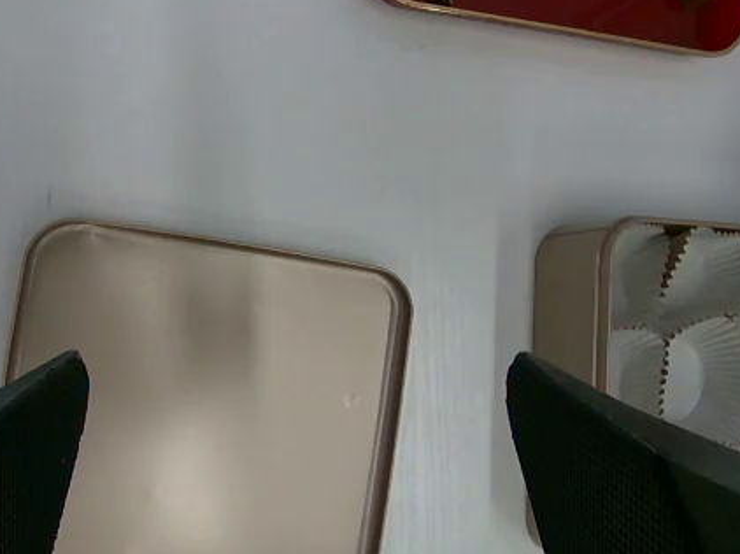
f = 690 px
- More than 60 centimeters between the camera and the spot at pixel (293, 200)? Return a boolean.
- False
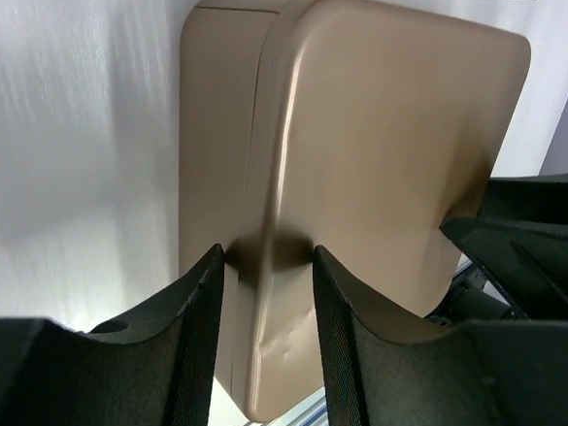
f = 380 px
- More than 30 centimeters between the camera and the spot at pixel (57, 150)? Return a boolean.
- False
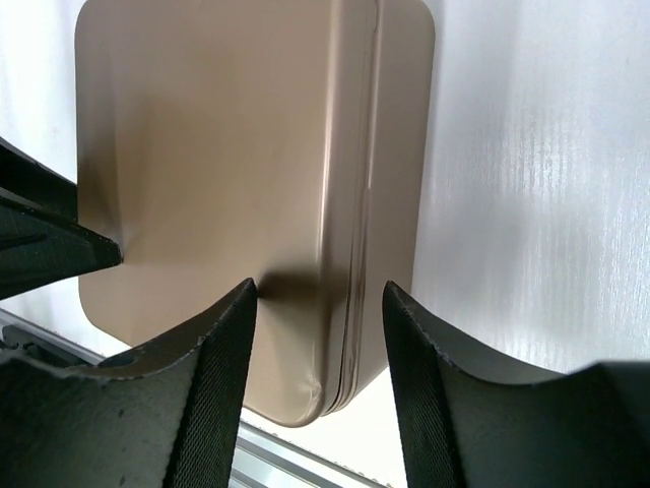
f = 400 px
- More than 9.4 centimeters between the camera and the spot at pixel (478, 286)? Return a boolean.
- True
